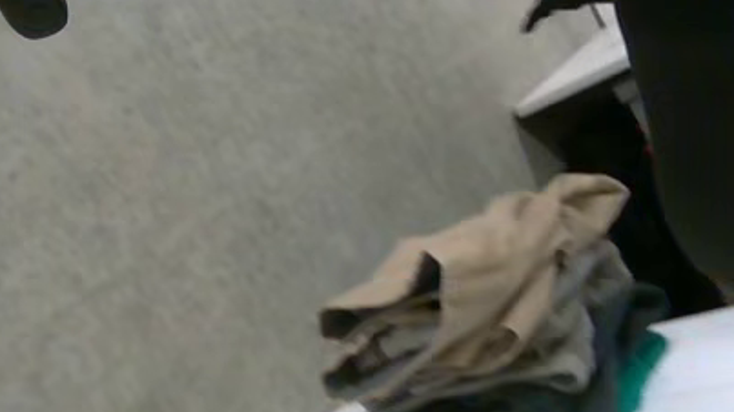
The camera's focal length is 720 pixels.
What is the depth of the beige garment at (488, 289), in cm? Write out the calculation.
Real span ≈ 10.0 cm
Endpoints: (458, 224), (518, 355)
Span in pixels = √((518 − 458)² + (355 − 224)²) = 144 px
Depth = focal length × real span ÷ span in pixels = 720 × 10.0 ÷ 144 = 50.0 cm
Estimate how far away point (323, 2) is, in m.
1.267
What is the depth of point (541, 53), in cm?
202.6
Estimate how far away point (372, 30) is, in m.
1.365
